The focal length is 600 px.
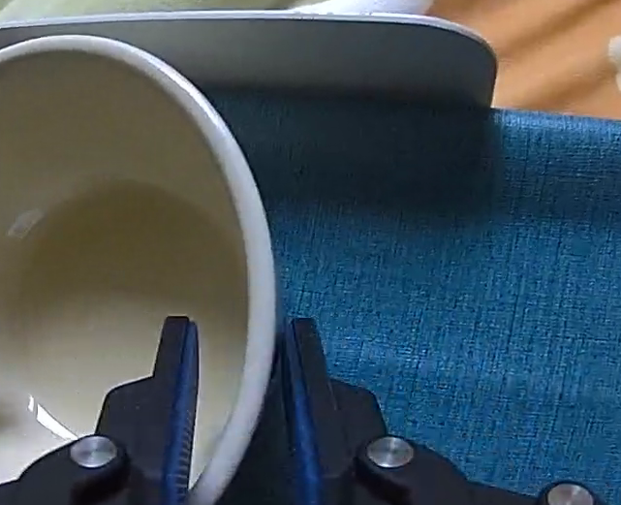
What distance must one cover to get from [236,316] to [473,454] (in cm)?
6.8

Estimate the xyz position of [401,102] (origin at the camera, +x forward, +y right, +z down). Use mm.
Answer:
(151, 24, -39)

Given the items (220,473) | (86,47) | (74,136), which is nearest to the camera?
(220,473)

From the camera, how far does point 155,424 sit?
0.278ft

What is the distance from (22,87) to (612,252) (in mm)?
148

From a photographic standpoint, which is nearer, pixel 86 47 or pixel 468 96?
pixel 86 47

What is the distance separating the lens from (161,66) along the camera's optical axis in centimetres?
10.4

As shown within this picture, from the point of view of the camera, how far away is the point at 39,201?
0.147 meters

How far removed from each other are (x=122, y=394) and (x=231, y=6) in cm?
32.4

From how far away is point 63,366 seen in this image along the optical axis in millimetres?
151

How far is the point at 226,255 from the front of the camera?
0.144 meters

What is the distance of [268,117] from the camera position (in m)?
0.159

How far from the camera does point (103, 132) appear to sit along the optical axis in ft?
0.433

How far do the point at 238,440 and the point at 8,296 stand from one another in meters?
0.095

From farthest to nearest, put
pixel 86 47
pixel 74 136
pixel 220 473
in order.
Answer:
pixel 74 136 → pixel 86 47 → pixel 220 473

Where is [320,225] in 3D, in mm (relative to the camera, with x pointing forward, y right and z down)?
(154, 3, -7)

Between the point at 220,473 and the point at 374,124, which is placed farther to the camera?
the point at 374,124

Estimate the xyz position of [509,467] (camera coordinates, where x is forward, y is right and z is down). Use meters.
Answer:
(0.136, 0.050, 0.054)

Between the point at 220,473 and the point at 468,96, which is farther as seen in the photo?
the point at 468,96

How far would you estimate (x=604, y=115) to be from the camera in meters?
0.308

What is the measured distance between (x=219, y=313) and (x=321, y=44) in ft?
0.227

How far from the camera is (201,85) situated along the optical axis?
16.3cm

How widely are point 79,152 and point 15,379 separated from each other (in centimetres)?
6.5
